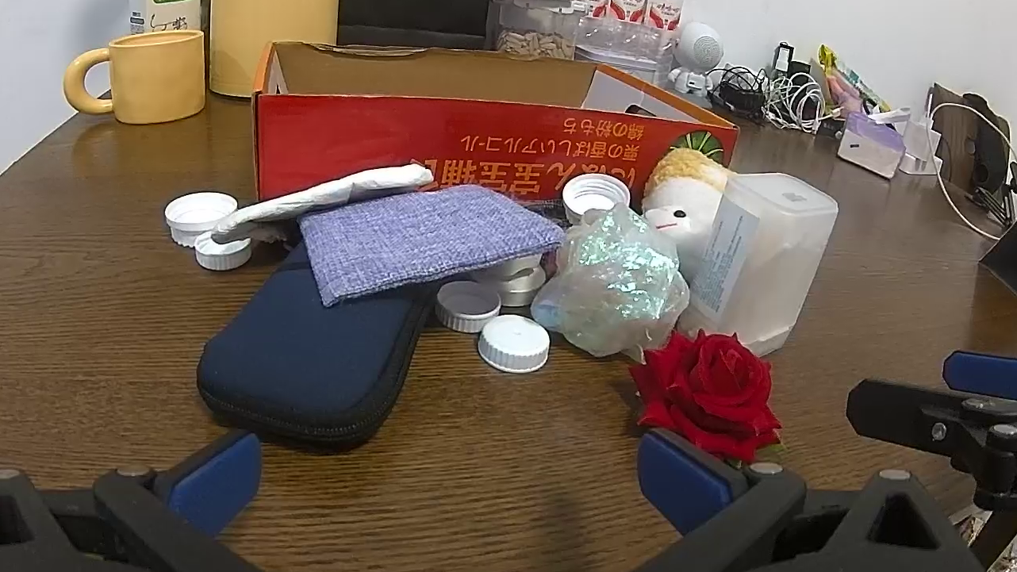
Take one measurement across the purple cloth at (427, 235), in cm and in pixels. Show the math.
Physical size ≈ 9.6 cm
Edges: (309, 260), (536, 213)
Apparent size = √((536 − 309)² + (260 − 213)²) = 232 px
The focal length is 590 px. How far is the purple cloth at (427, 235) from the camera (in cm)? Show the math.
Distance = focal length × physical size / apparent size = 590 × 9.6 / 232 = 24.4 cm
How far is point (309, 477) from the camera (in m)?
0.184
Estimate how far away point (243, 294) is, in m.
0.270
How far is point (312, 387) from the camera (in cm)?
18.5
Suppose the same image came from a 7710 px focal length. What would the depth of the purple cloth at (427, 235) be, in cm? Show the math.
Distance = focal length × physical size / apparent size = 7710 × 9.6 / 232 = 319.0 cm
